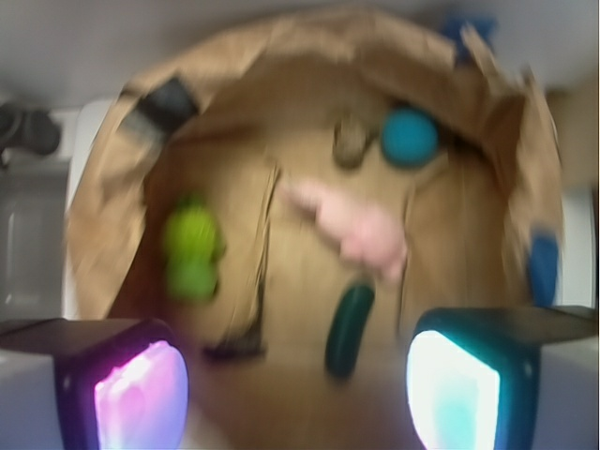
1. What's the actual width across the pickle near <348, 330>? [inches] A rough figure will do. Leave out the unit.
1
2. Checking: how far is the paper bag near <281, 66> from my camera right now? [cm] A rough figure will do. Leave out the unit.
19
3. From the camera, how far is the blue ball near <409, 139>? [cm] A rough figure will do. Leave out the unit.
22
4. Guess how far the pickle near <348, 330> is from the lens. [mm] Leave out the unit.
216
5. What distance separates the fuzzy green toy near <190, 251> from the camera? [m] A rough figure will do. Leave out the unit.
0.22
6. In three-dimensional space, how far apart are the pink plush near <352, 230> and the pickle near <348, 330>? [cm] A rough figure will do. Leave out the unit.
7
